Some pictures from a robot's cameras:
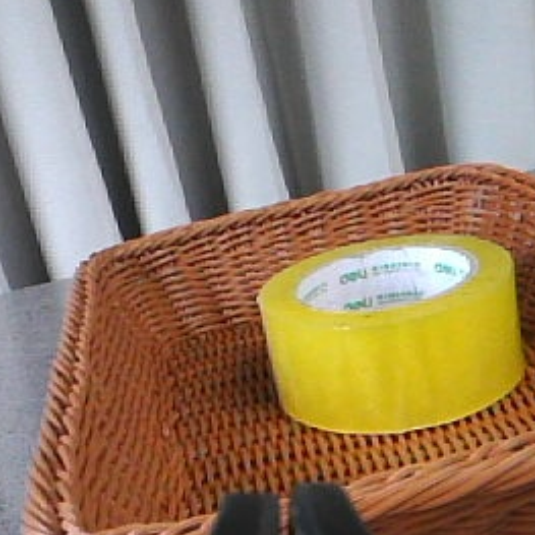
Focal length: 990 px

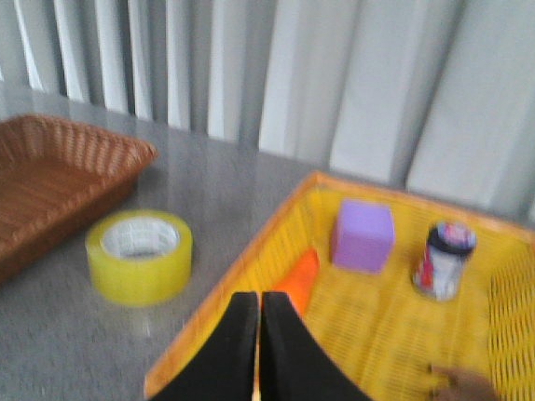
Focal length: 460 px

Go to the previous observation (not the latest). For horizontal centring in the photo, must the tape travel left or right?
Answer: left
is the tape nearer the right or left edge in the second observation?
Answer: left
